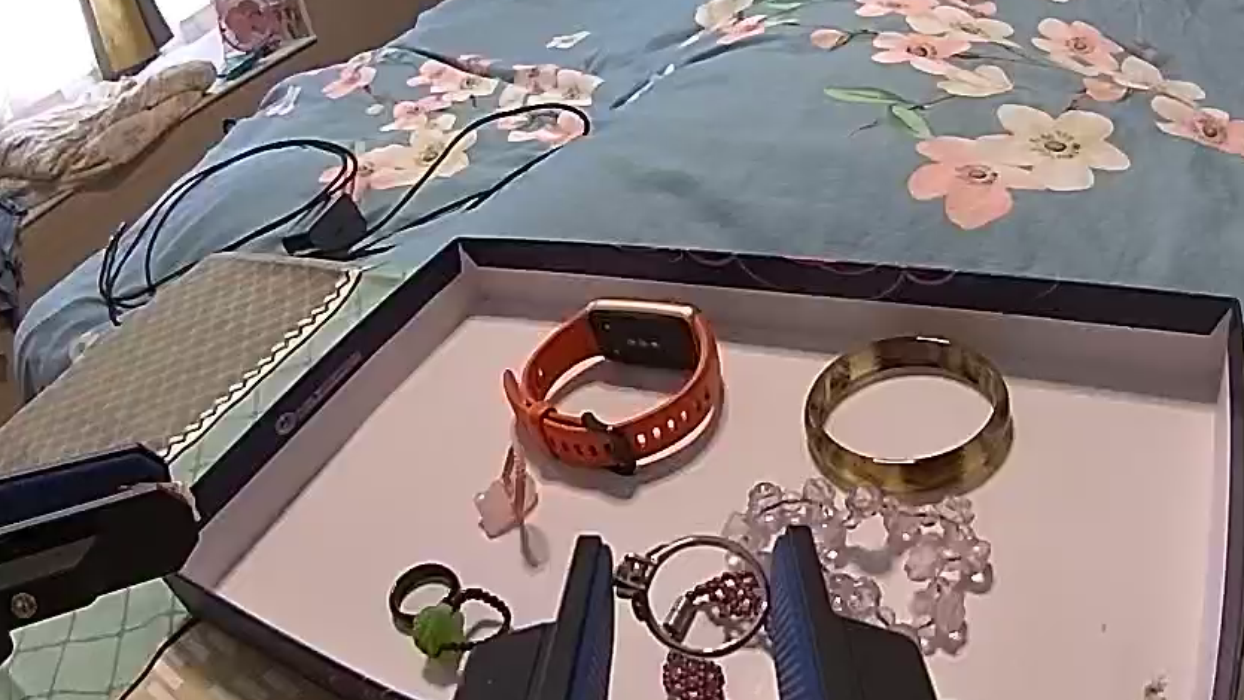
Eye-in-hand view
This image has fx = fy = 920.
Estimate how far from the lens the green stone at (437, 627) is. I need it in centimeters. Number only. 23.2
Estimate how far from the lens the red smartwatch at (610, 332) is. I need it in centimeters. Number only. 31.8
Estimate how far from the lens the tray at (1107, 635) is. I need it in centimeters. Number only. 19.6
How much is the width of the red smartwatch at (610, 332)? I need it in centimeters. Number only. 6.8
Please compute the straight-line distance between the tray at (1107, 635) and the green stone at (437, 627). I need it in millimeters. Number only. 172
